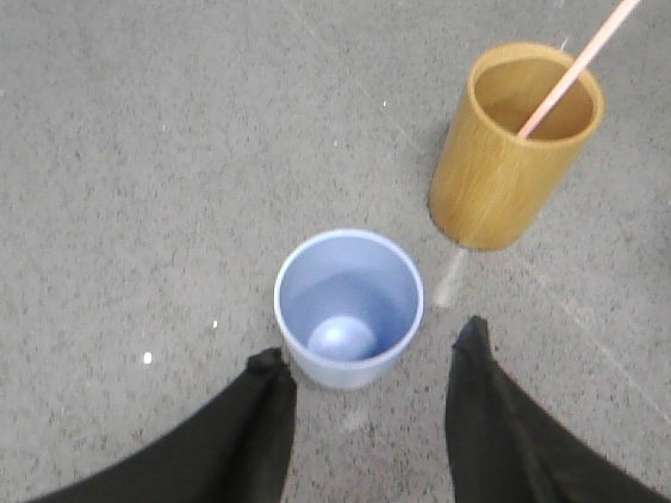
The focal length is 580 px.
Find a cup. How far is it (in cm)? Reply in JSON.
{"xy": [496, 178], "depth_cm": 35.8}
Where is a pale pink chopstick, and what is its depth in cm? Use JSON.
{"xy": [617, 20], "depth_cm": 32.6}
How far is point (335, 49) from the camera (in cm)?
51.8
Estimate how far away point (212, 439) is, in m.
0.081
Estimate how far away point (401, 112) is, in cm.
49.3
